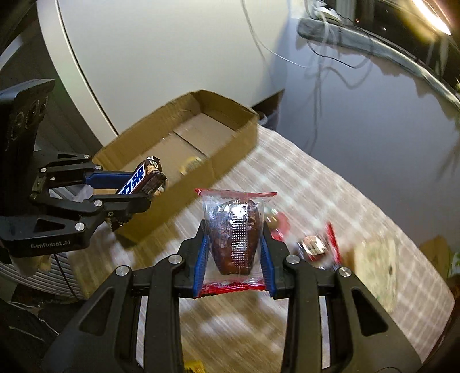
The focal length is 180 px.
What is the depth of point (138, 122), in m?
0.280
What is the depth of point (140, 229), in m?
0.197
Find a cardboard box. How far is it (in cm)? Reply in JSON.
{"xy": [203, 124], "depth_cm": 33.8}
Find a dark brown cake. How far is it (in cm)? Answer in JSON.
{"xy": [235, 224], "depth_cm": 9.3}
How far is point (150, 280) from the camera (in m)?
0.066
